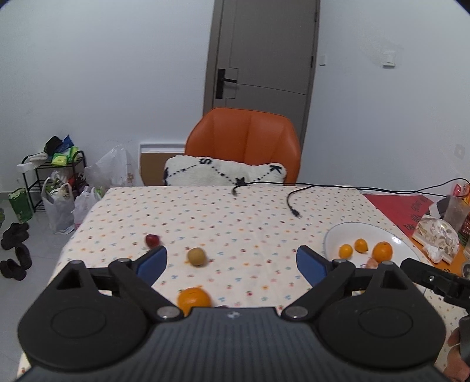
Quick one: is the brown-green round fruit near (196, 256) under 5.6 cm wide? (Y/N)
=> Y
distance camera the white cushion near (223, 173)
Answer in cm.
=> 81.8 cm
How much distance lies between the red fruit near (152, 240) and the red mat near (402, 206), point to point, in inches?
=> 28.3 in
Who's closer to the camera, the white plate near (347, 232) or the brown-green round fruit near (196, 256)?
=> the brown-green round fruit
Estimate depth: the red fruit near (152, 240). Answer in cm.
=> 31.2 cm
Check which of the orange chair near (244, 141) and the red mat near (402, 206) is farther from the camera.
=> the orange chair
